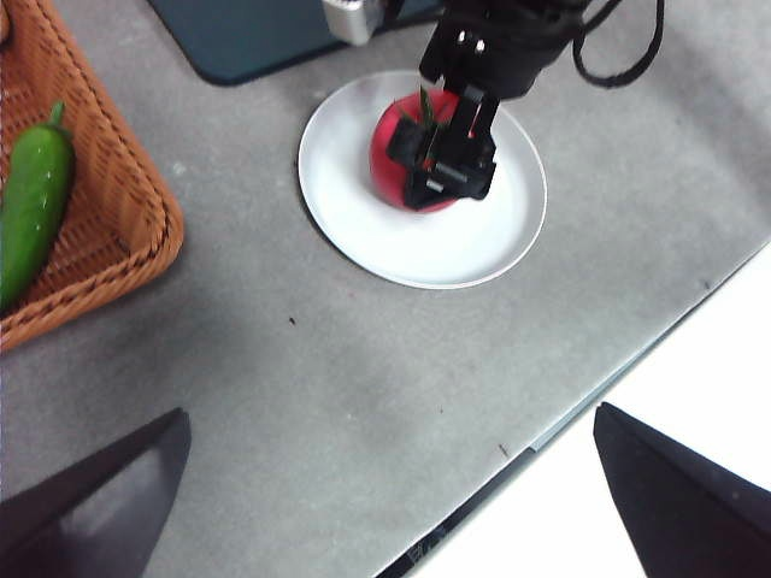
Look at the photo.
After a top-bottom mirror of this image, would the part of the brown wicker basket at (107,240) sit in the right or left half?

Left

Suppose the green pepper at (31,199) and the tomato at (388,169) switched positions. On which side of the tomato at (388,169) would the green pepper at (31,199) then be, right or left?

Right

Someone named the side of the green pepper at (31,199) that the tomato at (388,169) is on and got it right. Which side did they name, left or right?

Right

